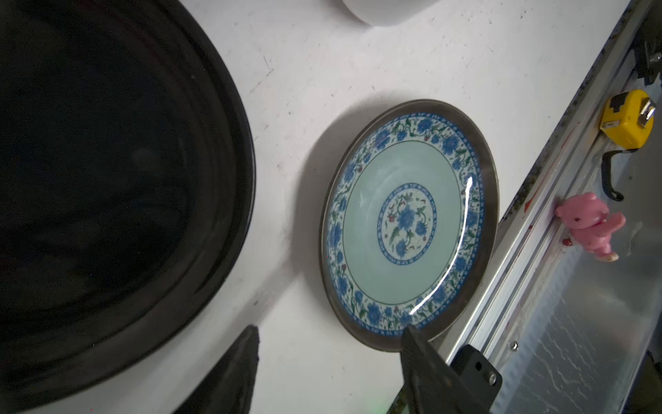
<question>A card covers exactly one half of the image, left or right. Which half must it be if the part of the black plate at <127, 158> is showing?
1: right
2: left</question>
<answer>1</answer>
<question>If the robot shifts sideways to the camera's right, does it go away from or toward the black plate at <127, 158>?
1: away from
2: toward</question>
<answer>1</answer>
